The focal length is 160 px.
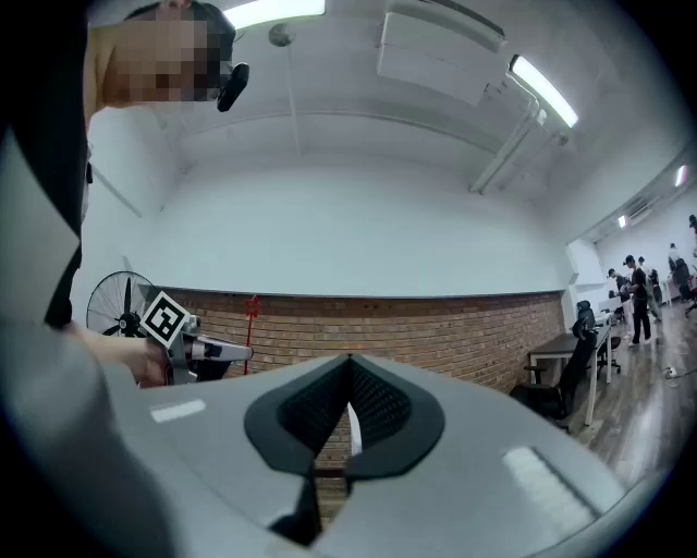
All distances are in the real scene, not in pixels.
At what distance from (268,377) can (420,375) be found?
0.080 meters

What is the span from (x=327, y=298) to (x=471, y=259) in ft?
4.333

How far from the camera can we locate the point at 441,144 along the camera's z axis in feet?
4.879

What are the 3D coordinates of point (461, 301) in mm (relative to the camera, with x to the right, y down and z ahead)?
(992, 225, 1317)

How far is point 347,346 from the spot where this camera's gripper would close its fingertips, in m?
1.117

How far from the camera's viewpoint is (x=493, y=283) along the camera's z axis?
1.248m

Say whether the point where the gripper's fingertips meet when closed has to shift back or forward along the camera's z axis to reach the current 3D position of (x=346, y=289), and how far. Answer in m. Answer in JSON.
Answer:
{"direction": "forward", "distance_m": 1.025}

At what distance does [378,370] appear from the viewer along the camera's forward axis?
85 millimetres

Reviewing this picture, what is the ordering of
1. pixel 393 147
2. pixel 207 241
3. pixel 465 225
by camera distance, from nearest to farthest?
pixel 207 241
pixel 465 225
pixel 393 147

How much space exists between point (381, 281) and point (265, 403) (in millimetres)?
1150

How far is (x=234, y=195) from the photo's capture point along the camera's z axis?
1350 millimetres

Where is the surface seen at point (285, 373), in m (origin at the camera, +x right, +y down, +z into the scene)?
(-0.035, 0.052, 0.078)

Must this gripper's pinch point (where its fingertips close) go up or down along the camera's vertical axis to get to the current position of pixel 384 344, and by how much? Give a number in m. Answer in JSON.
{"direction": "down", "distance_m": 0.454}

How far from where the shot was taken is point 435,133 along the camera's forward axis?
1.381m

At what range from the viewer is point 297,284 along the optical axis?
111.2 cm

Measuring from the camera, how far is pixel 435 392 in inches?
2.34

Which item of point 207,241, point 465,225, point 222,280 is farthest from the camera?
point 465,225

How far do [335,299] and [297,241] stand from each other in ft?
1.761

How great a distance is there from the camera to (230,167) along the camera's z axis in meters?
1.499

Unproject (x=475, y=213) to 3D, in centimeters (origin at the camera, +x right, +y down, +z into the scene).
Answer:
(140.4, -71.8, 153.6)

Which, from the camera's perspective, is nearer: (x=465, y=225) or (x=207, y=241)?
(x=207, y=241)

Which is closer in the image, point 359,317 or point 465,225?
point 359,317

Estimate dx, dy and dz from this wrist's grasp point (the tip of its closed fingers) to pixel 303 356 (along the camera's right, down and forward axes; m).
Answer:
(-0.334, 0.519, 0.970)

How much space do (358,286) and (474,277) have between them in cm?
103.6

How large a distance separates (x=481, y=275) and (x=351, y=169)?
1.661 meters

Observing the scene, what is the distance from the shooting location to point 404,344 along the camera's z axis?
116.1 centimetres
